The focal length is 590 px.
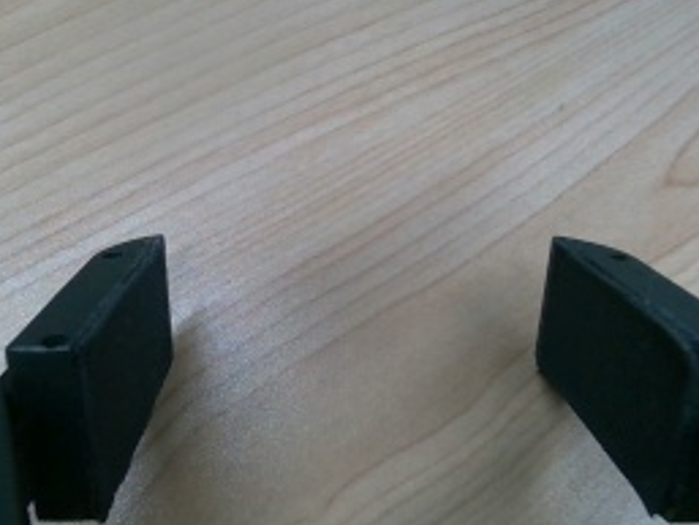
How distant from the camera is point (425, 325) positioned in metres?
0.115

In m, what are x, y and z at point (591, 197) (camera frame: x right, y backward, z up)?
(0.051, -0.130, 0.014)

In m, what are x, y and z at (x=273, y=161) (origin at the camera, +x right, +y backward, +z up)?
(-0.017, -0.128, 0.022)

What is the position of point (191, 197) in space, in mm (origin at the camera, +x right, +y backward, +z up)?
(-34, -123, 14)

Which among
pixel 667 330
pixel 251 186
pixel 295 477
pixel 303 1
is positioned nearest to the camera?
pixel 667 330

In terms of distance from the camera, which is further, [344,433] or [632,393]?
[344,433]

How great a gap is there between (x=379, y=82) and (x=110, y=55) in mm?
66

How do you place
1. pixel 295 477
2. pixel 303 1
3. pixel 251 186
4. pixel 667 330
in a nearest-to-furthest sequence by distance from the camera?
pixel 667 330
pixel 295 477
pixel 251 186
pixel 303 1

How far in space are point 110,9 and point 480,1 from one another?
3.80 inches

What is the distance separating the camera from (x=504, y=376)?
0.111 metres

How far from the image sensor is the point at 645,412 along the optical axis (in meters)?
0.075

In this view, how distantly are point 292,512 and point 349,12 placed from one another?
118 millimetres

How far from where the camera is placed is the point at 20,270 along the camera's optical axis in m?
0.112

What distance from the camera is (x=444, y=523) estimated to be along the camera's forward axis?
0.326 feet

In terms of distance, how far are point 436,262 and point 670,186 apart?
0.183 ft

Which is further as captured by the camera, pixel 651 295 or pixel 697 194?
pixel 697 194

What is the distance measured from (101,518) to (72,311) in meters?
0.025

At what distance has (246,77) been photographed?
0.455 ft

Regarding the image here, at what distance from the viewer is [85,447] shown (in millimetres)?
65

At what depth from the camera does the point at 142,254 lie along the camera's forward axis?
83 millimetres

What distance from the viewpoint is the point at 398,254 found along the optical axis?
0.396 feet

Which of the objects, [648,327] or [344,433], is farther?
[344,433]

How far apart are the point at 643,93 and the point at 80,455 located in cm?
14.2
